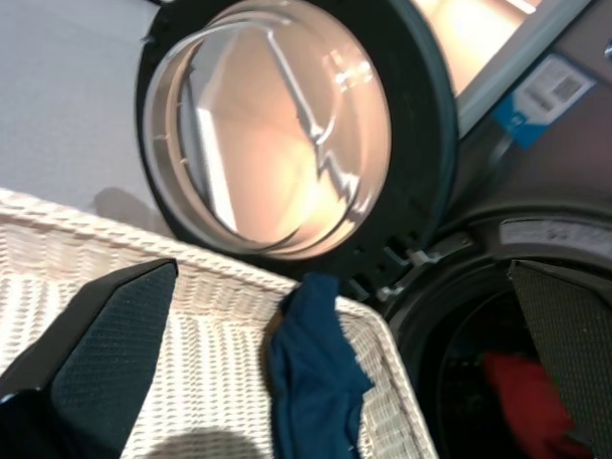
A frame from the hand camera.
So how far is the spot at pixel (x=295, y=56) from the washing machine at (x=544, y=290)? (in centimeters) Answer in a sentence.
A straight line from the spot at pixel (x=295, y=56) to the washing machine at (x=544, y=290) would be 35.3 cm long.

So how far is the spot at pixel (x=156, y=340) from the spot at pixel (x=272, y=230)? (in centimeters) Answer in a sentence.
A straight line from the spot at pixel (x=156, y=340) to the spot at pixel (x=272, y=230) would be 33.7 cm long.

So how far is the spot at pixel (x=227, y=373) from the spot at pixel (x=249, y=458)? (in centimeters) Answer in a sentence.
A straight line from the spot at pixel (x=227, y=373) to the spot at pixel (x=249, y=458) would be 6.9 cm long.

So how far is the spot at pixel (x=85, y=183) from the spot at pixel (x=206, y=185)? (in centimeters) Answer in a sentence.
A straight line from the spot at pixel (x=85, y=183) to the spot at pixel (x=206, y=185) would be 43.9 cm long.

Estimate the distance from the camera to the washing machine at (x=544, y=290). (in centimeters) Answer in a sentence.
The washing machine at (x=544, y=290) has a depth from the camera of 9.6 cm.

